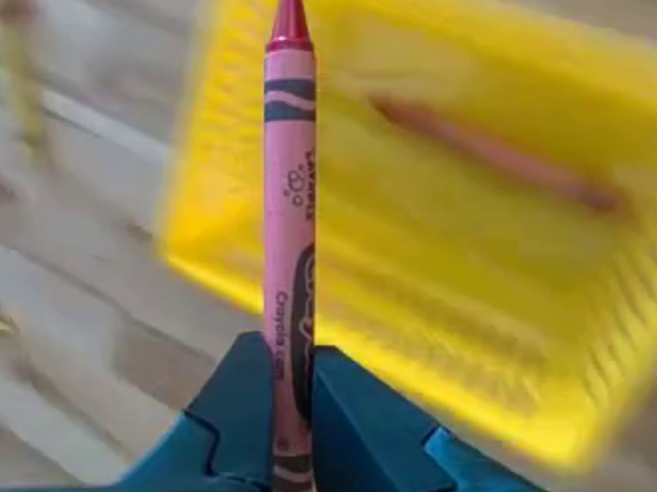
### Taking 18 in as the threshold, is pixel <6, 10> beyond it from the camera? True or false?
False.

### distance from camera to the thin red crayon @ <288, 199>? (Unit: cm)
9.9

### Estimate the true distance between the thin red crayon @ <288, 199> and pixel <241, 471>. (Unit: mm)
46

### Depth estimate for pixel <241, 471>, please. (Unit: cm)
6.3

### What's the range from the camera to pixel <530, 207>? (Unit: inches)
9.2

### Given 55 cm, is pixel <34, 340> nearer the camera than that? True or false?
True.

